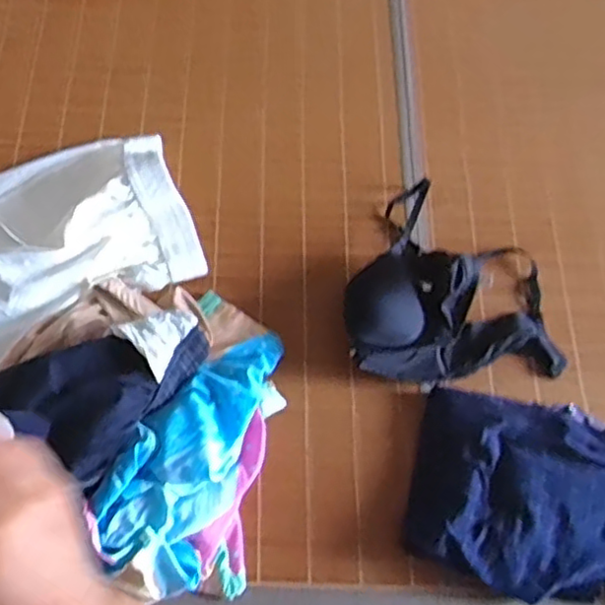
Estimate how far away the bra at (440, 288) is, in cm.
86.6
